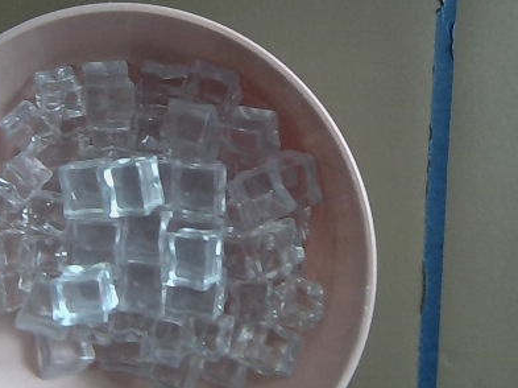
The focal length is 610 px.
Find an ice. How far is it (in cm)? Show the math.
Pixel: (61, 358)
Endpoints: (37, 357), (94, 357)
Size in the image = 94 - 37 = 57 px
Actual size ≈ 2.7 cm
Distance from the camera = focal length * actual size / size in the image = 610 * 2.7 / 57 = 28.9 cm
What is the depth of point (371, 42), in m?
0.326
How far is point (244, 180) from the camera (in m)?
0.280
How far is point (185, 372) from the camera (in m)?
0.296
